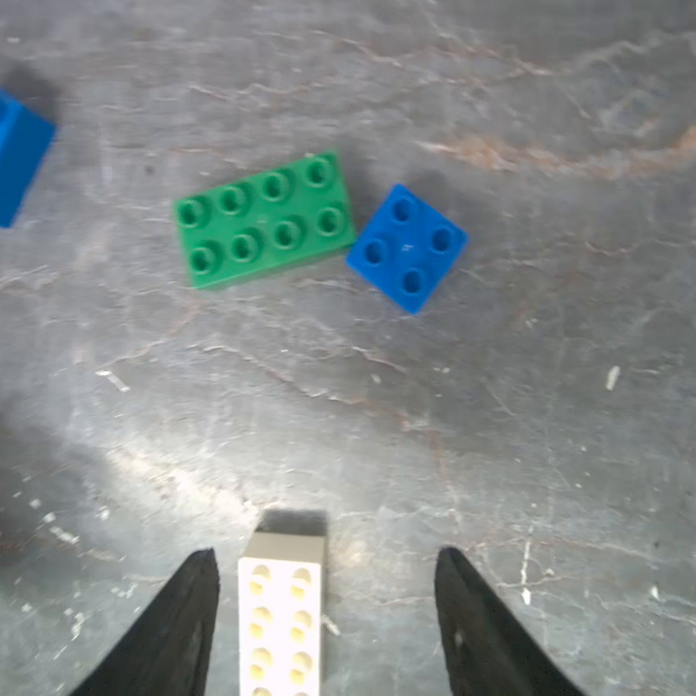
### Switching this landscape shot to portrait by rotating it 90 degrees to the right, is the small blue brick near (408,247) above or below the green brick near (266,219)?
below

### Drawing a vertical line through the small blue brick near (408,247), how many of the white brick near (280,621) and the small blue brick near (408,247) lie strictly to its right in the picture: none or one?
none

